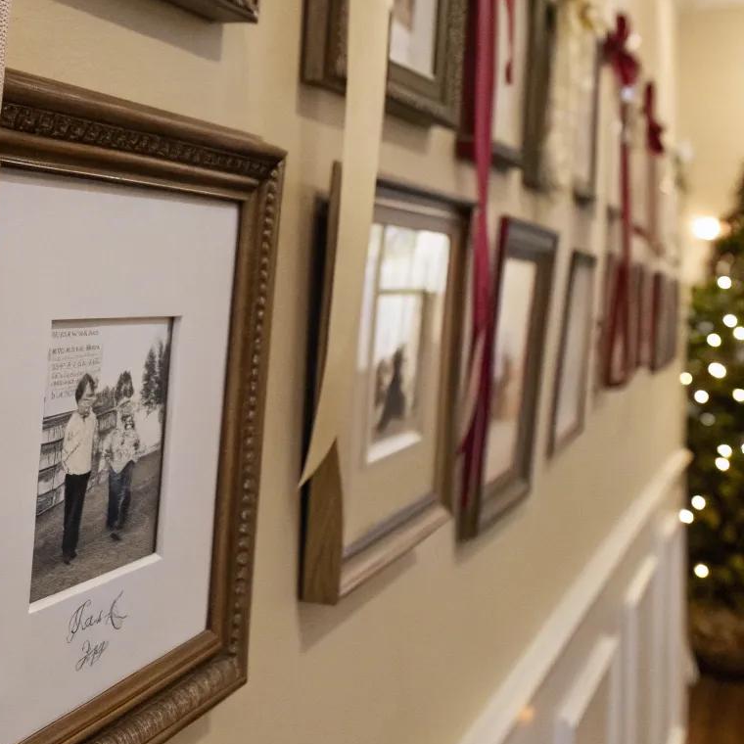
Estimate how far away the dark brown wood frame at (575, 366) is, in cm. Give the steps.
Edges: (582, 251), (562, 449)
True span ~ 33.5 cm
Span in the image = sqrt((582 - 562)**2 + (449 - 251)**2) = 199 px
Focal length ~ 1170 px
Distance from the camera = focal length * true span / span in the image = 1170 * 33.5 / 199 = 197.0 cm
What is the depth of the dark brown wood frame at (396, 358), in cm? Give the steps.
Edges: (338, 167), (316, 606)
True span ~ 35.7 cm
Span in the image = sqrt((338 - 316)**2 + (606 - 167)**2) = 440 px
Distance from the camera = focal length * true span / span in the image = 1170 * 35.7 / 440 = 94.9 cm
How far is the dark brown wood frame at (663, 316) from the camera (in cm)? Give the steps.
Edges: (660, 271), (656, 372)
True span ~ 30.5 cm
Span in the image = sqrt((660 - 656)**2 + (372 - 271)**2) = 101 px
Distance from the camera = focal length * true span / span in the image = 1170 * 30.5 / 101 = 353.3 cm
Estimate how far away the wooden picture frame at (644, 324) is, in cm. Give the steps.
Edges: (644, 265), (642, 369)
True span ~ 27.3 cm
Span in the image = sqrt((644 - 642)**2 + (369 - 265)**2) = 104 px
Distance from the camera = focal length * true span / span in the image = 1170 * 27.3 / 104 = 307.1 cm
